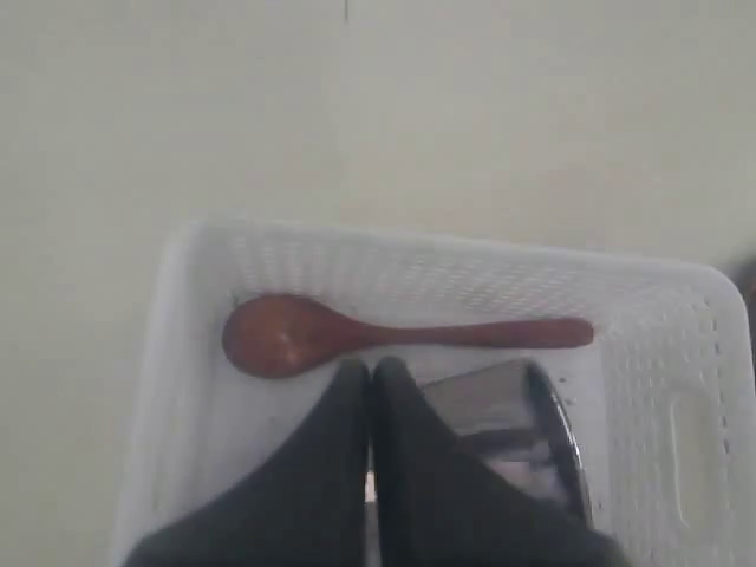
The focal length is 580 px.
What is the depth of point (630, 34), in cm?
37.4
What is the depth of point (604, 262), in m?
0.237
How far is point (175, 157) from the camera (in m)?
0.307
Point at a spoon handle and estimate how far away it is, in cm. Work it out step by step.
Position in the image: (568, 331)
Opposite edges: (370, 333), (593, 333)
Apparent size = 593 - 370 = 223 px
Real size ≈ 11.4 cm
Depth = focal length · real size / apparent size = 580 · 11.4 / 223 = 29.7 cm
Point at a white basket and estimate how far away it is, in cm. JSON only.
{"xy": [201, 442], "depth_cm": 26.7}
